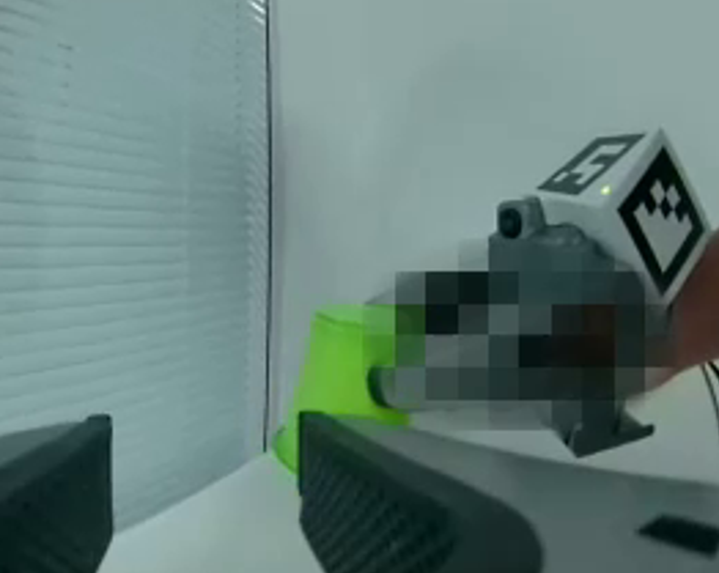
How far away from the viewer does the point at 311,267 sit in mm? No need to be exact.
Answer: 656 millimeters from the camera.
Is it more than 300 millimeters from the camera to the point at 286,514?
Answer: yes
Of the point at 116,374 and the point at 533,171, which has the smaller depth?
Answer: Should be the point at 116,374.
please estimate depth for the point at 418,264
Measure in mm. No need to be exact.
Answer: Roughly 604 millimeters.
